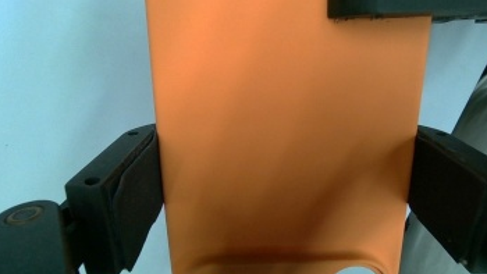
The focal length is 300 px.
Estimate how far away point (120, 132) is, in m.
0.155
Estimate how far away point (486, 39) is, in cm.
20.7
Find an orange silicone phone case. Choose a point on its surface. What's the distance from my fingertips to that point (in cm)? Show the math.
Where the fingertips would meet: pixel (291, 147), depth ≈ 11.2 cm
Orange silicone phone case: pixel (287, 85), depth ≈ 8.0 cm
Ahead = object depth - fingertip depth = 8.0 - 11.2 = -3.2 cm
Right of the fingertips ≈ -0.4 cm
Down from the fingertips ≈ -1.7 cm
Total distance = sqrt(ahead^2 + right^2 + down^2) = sqrt((-3.2)^2 + (-0.4)^2 + (-1.7)^2) = 3.6 cm
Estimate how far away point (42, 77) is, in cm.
14.2
